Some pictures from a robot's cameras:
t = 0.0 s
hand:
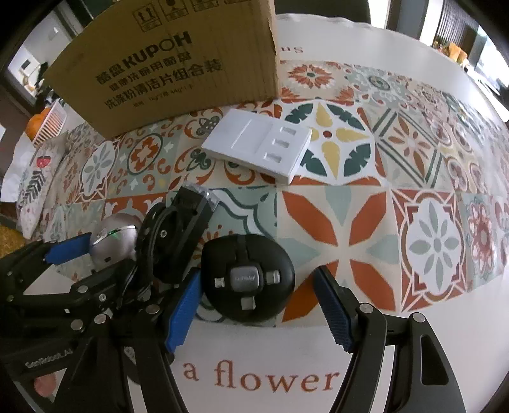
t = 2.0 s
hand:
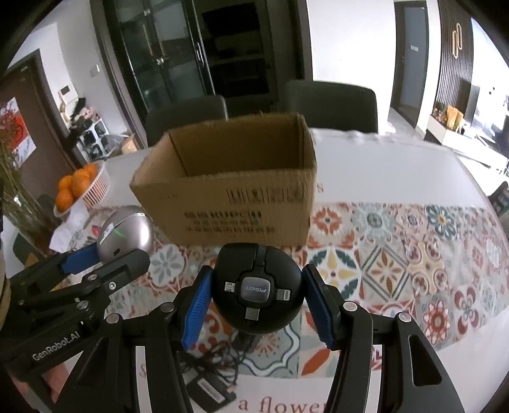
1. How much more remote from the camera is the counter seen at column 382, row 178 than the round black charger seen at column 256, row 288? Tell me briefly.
27.4 cm.
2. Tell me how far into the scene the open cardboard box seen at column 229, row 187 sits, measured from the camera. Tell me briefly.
Estimated at 20.5 cm.
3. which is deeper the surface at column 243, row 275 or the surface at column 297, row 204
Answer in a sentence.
I think the surface at column 297, row 204.
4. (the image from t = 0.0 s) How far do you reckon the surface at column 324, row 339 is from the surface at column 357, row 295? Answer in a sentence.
My estimate is 3.8 cm.
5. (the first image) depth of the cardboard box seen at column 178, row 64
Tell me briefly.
Roughly 11.6 cm from the viewpoint.
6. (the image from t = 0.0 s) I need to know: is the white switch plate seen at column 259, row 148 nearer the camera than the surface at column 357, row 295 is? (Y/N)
N
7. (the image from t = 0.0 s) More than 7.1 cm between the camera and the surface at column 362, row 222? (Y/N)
Y
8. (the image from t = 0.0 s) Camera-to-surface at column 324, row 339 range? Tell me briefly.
Roughly 10.9 cm from the viewpoint.
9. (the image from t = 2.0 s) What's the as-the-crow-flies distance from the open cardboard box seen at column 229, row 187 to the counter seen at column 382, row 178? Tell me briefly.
About 35.9 cm apart.
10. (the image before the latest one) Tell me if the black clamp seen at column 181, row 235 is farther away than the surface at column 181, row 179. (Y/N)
N
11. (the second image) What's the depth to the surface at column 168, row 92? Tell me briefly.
Roughly 126.0 cm.
